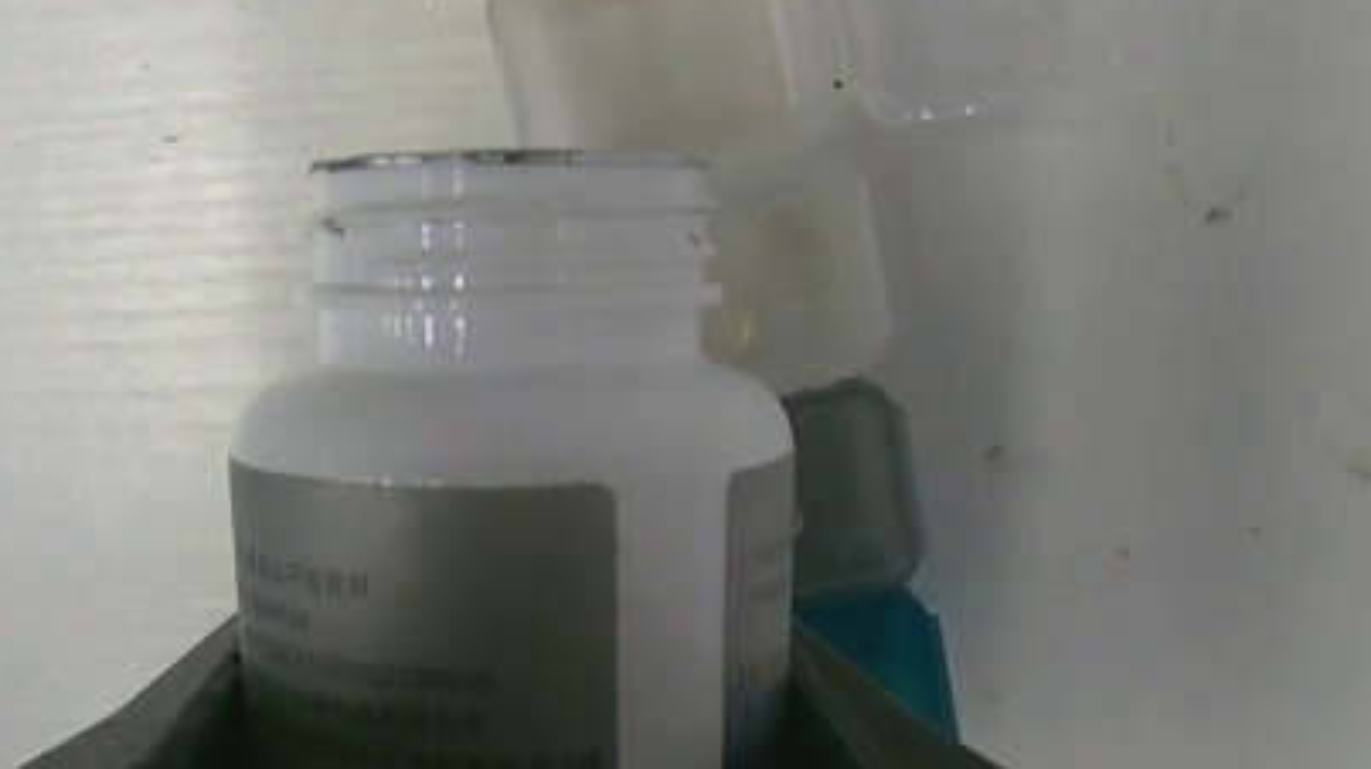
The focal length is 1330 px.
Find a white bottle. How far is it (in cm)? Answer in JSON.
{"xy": [518, 508], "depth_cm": 9.8}
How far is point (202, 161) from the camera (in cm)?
18.6
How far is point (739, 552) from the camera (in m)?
0.105
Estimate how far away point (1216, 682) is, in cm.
19.1
